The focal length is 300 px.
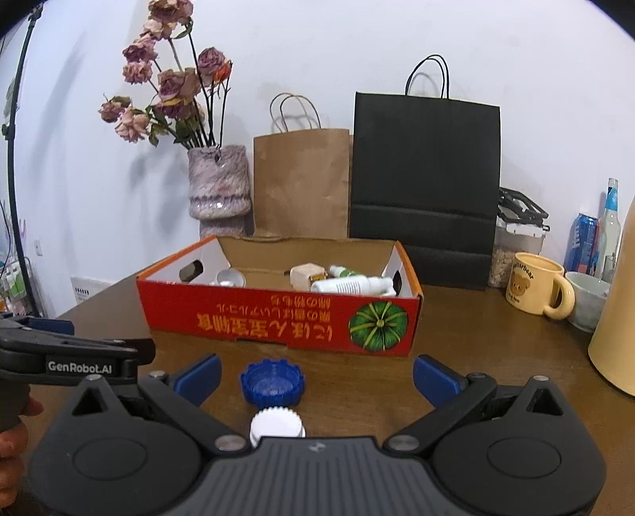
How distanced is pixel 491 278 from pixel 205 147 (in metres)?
0.608

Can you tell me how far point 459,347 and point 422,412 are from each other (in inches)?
4.79

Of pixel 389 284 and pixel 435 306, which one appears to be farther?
pixel 435 306

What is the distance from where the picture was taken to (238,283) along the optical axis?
16.64 inches

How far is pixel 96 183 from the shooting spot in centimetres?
74.3

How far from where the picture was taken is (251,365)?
254 millimetres

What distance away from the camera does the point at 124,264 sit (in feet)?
2.726

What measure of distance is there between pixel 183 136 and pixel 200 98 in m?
0.103

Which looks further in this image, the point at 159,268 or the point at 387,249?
the point at 387,249

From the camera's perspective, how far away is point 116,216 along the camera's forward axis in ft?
2.524

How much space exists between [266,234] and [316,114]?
0.893 ft

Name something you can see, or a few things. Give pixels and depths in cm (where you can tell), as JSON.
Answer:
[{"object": "white cap", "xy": [277, 425], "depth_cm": 19.4}, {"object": "blue ridged cap", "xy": [272, 383], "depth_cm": 24.4}, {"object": "grey cup", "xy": [587, 294]}, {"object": "yellow bear mug", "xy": [536, 290], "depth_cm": 36.4}, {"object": "red cardboard box", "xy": [278, 318], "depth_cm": 29.8}, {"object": "white bottle", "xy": [349, 285], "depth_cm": 30.2}]

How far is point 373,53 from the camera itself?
1.486 ft

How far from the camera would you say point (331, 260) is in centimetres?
50.2

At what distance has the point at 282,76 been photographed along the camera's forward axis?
0.515 metres

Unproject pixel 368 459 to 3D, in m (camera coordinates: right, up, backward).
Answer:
(0.010, -0.034, -0.051)

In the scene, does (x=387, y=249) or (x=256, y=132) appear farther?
(x=256, y=132)

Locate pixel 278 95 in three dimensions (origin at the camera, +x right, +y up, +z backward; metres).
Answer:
(-0.082, 0.387, -0.504)
